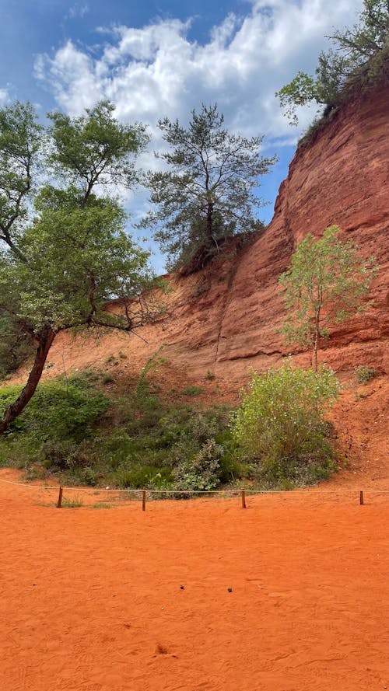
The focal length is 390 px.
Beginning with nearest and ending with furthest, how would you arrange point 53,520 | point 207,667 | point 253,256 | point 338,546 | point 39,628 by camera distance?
1. point 207,667
2. point 39,628
3. point 338,546
4. point 53,520
5. point 253,256

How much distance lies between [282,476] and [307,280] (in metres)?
7.13

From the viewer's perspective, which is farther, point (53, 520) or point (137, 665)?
point (53, 520)

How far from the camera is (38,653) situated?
3242mm

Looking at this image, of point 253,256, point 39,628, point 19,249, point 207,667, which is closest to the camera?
point 207,667

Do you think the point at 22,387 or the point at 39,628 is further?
the point at 22,387

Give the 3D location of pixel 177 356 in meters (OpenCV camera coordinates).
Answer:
(-0.87, 0.57, 20.41)

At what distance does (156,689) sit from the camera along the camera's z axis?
279 centimetres

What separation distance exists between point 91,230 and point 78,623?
1315cm

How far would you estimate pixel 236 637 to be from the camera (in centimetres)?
340

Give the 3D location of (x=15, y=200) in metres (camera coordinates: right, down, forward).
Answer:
(-8.21, -6.66, 18.03)

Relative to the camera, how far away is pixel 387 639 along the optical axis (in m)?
3.27

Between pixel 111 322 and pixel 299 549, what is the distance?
13416mm

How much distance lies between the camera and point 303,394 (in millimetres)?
10266

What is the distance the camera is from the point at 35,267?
15.1 m

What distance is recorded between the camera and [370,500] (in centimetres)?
768

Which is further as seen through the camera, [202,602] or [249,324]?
[249,324]

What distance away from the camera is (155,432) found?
14.2 meters

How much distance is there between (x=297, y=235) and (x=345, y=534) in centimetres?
1545

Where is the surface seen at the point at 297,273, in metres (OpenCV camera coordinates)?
(3.68, -2.58, 13.98)

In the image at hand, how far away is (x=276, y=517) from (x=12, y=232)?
16513 millimetres

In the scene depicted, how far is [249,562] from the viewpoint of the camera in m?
5.23

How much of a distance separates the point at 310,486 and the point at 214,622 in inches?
233
